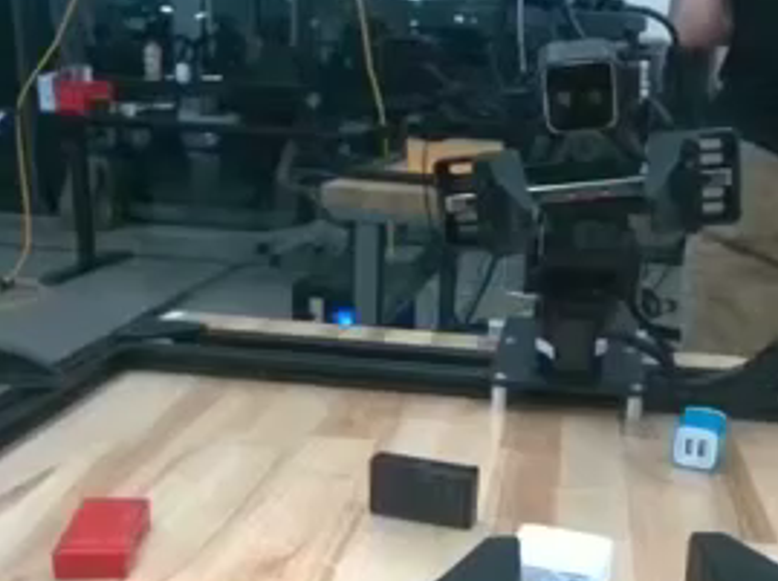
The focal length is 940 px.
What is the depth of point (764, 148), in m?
1.408
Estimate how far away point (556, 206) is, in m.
0.566
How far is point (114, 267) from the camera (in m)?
4.520
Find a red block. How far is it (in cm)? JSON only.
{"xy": [96, 550], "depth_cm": 46.2}
